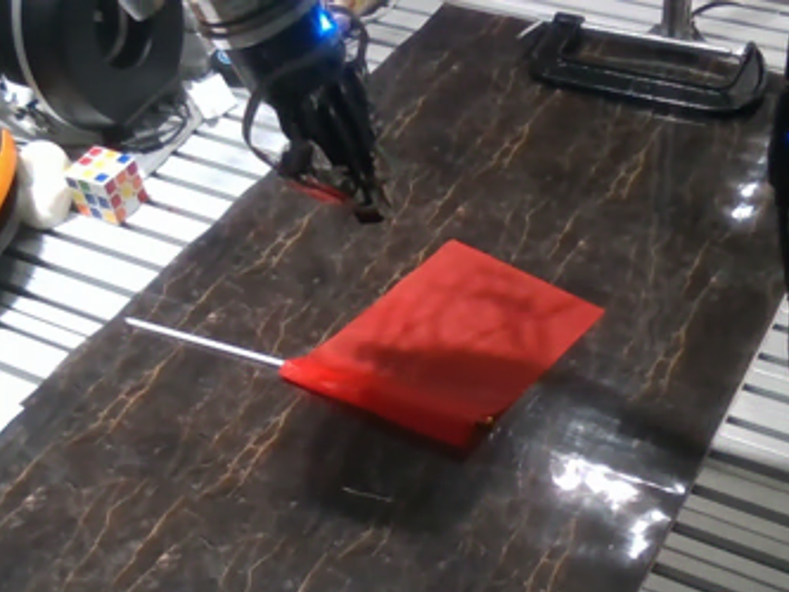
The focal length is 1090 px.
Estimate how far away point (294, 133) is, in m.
0.734
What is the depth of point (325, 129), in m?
0.753
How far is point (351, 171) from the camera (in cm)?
78.2
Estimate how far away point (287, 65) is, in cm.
70.0
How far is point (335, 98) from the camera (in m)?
0.763
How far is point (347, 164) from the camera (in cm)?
77.5
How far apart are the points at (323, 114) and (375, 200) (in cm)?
9.8
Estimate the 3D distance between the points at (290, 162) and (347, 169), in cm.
5.5
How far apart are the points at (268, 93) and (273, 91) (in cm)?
0.5
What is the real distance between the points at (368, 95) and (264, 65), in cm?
11.7
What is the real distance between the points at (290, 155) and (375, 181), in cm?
9.4
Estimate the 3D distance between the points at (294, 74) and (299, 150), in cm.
5.2
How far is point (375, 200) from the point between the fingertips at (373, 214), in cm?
1.1
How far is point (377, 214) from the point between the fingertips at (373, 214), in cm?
1.7
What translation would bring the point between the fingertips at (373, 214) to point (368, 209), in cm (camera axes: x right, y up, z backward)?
-0.1, 0.0, 2.0
